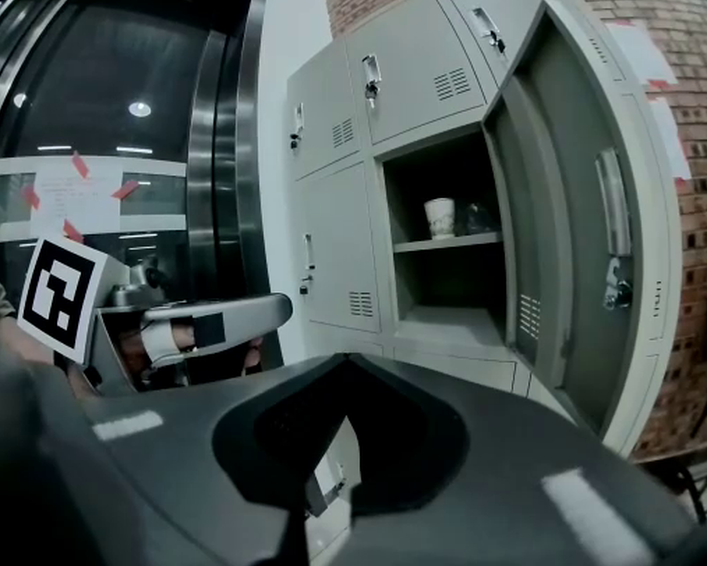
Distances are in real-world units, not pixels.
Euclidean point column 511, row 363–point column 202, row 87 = 50.3 in
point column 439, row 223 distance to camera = 17.0 in
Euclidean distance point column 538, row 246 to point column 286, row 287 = 25.2 in
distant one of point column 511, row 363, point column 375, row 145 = point column 375, row 145
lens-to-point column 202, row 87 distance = 19.6 in
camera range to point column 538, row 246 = 8.6 in
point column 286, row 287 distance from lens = 26.1 in
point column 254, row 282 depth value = 22.3 in
